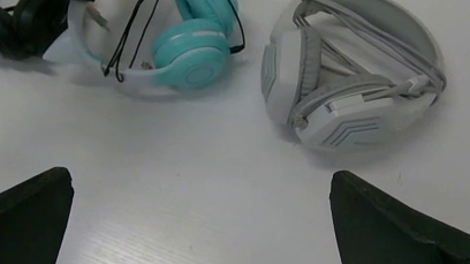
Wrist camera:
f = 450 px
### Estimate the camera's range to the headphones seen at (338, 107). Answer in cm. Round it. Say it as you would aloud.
Forty-two centimetres.

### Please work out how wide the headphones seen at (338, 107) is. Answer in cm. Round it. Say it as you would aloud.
Fifteen centimetres.

